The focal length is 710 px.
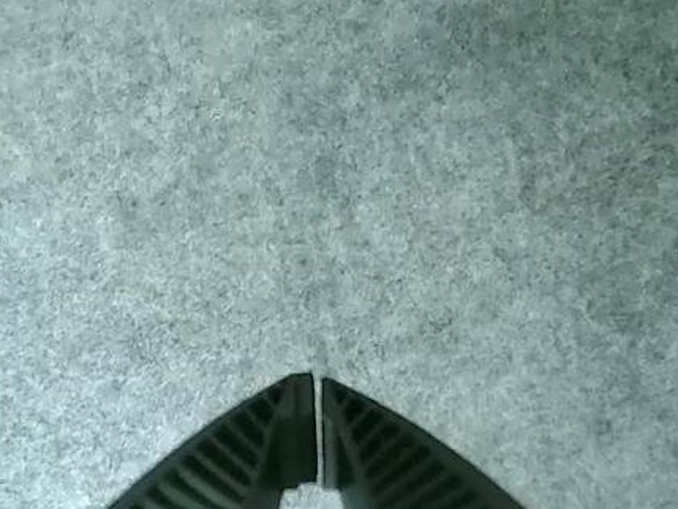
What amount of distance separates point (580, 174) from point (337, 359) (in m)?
0.102

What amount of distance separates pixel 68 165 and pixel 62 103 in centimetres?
2.1

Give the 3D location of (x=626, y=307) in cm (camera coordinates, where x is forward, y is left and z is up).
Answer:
(23.3, -9.5, -1.7)

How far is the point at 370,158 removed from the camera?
0.236 m

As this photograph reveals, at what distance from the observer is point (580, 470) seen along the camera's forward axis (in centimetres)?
24.3

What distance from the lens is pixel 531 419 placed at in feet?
0.796

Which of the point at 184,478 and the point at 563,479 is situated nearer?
the point at 184,478

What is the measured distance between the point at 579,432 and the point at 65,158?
0.658 ft

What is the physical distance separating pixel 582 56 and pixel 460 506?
0.170 m

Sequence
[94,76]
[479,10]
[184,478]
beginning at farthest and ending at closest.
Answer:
[94,76] > [479,10] > [184,478]

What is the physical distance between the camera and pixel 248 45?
0.772 ft

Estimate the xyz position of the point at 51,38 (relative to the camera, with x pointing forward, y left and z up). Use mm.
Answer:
(246, 97, 73)

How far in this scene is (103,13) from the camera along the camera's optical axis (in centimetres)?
24.2

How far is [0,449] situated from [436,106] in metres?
0.206

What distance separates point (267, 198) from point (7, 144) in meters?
0.094

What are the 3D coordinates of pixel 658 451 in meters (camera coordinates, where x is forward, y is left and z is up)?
(0.238, -0.108, -0.067)

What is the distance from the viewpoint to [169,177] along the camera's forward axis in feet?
0.811

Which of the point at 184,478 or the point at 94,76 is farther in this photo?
the point at 94,76

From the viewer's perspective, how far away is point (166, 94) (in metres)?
0.243

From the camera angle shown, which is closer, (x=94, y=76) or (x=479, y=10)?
(x=479, y=10)

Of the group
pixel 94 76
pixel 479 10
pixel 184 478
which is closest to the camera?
pixel 184 478

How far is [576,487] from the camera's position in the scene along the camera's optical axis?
24.4cm

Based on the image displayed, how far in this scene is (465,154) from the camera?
231 millimetres
